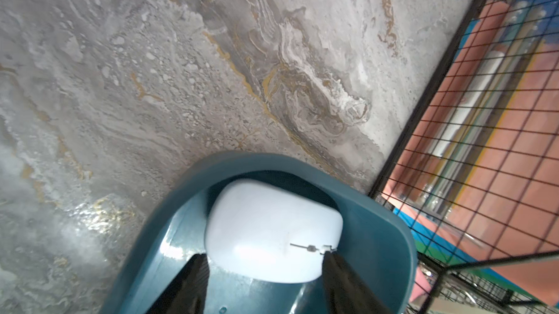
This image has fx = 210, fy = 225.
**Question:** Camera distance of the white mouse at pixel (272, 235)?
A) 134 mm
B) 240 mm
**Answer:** A

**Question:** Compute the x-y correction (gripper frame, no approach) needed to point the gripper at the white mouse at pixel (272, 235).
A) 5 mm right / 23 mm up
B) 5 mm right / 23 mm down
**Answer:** B

